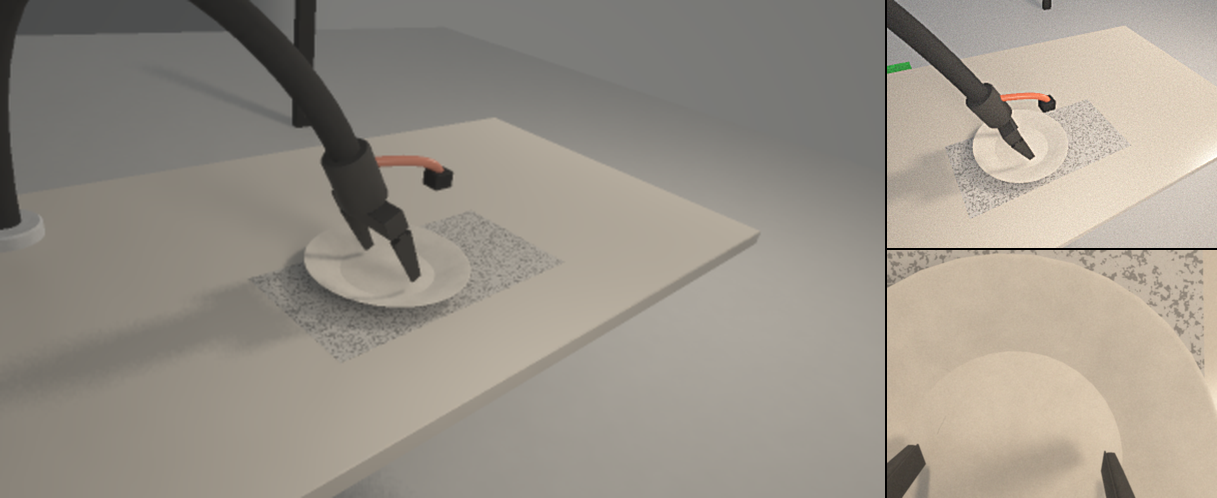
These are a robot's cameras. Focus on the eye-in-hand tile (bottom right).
point <1179, 368> distance to camera	11.2 centimetres
the plate at pixel <1041, 384> z distance from camera	12.7 centimetres
point <1176, 383> z distance from camera	11.4 centimetres
viewer distance to point <1165, 383>	11.6 centimetres
